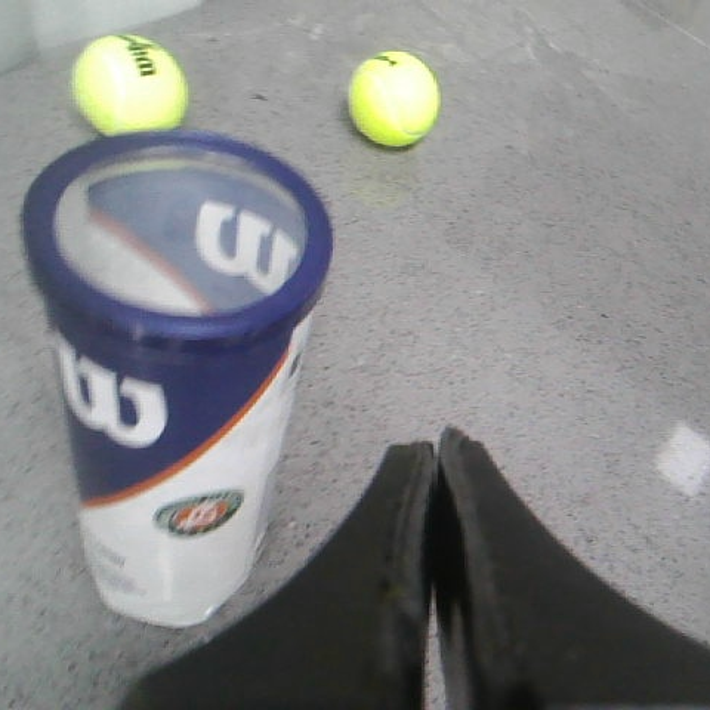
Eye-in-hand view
the tennis can at (x=175, y=385) measured width ... 6.5 centimeters
the tennis can at (x=175, y=385) depth from viewpoint ... 18.1 centimeters
